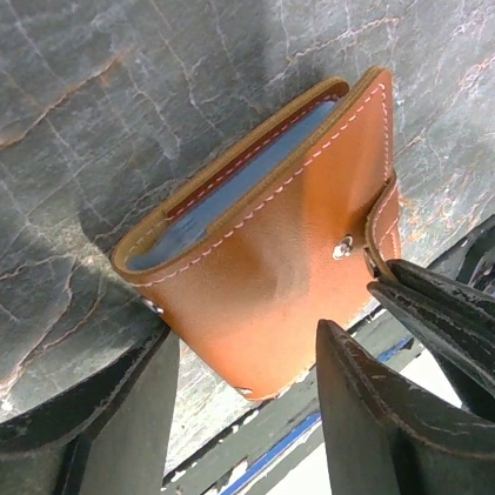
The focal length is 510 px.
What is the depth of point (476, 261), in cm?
32.3
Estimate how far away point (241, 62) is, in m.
0.109
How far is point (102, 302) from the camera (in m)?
0.124
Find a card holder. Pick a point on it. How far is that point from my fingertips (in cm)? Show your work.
Where the fingertips would meet: pixel (242, 328), depth ≈ 14.9 cm
Card holder: pixel (246, 256), depth ≈ 12.0 cm
Forward = object depth − fingertip depth = 12.0 − 14.9 = -2.9 cm
Right of the fingertips ≈ 0.1 cm
Down from the fingertips ≈ -2.0 cm
Distance = √(forward² + right² + down²) = √((-2.9)² + 0.1² + (-2.0)²) = 3.5 cm
